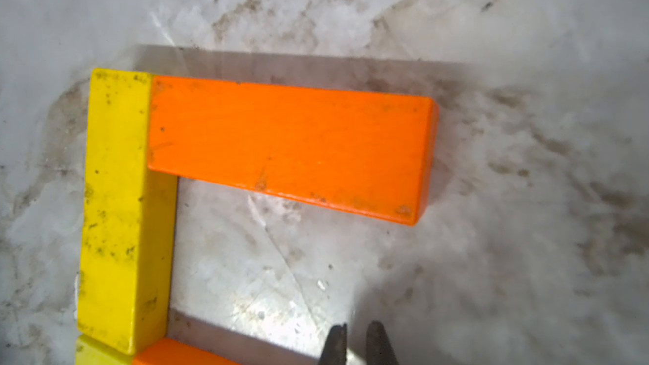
By how much should the gripper move forward to bring its tips level with the orange plank at <291, 147>? In mm, please.
=> 18
Would lining up on the orange plank at <291, 147> mean heading right? (yes/no)
=> no
Quick one: in the hand's frame, is the orange plank at <291, 147> up or down from the tool line, and how far? In mm, please.
=> up: 50
